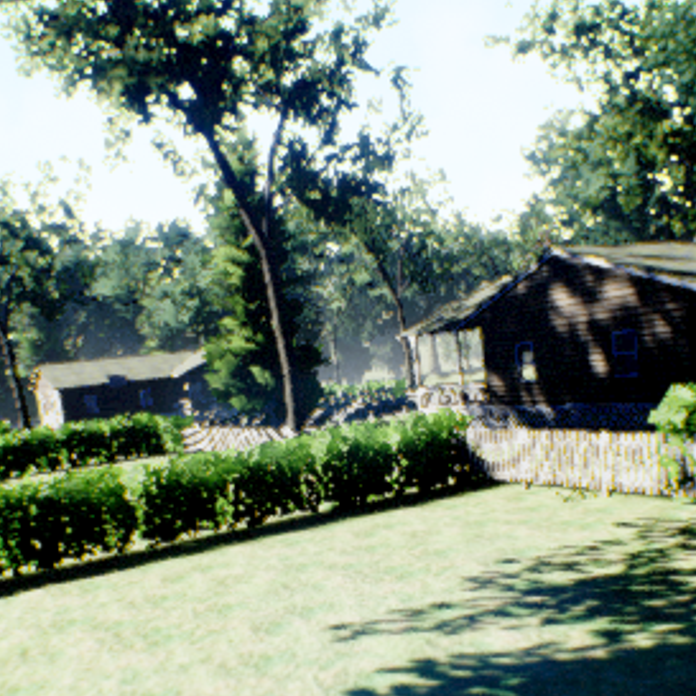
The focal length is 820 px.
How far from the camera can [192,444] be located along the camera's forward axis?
3952cm

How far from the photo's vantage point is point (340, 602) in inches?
449

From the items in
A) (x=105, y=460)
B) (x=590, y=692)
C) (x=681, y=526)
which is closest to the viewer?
(x=590, y=692)

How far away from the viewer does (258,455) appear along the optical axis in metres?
18.4

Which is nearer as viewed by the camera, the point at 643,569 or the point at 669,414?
the point at 643,569

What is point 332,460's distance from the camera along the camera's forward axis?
62.4 ft

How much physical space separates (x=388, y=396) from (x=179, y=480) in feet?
182

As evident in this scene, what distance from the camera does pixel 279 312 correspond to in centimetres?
3322

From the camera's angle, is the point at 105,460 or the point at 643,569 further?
the point at 105,460

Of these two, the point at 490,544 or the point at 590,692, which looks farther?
the point at 490,544

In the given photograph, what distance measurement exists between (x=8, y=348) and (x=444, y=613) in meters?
53.5

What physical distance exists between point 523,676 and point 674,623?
88.8 inches

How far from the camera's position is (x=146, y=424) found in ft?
142

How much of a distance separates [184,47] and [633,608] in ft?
93.0

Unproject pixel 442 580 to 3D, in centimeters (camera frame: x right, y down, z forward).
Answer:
(145, 355, 1202)

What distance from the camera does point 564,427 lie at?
3296cm

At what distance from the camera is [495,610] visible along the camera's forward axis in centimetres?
1024

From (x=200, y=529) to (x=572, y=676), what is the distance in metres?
11.0

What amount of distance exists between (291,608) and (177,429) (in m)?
30.0

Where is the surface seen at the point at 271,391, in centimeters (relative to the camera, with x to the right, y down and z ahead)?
(-413, 255, 4468)

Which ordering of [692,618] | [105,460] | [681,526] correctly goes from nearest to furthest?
1. [692,618]
2. [681,526]
3. [105,460]

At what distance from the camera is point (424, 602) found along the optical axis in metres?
10.9

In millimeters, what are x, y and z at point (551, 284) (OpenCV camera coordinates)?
(7631, -2191, 31270)
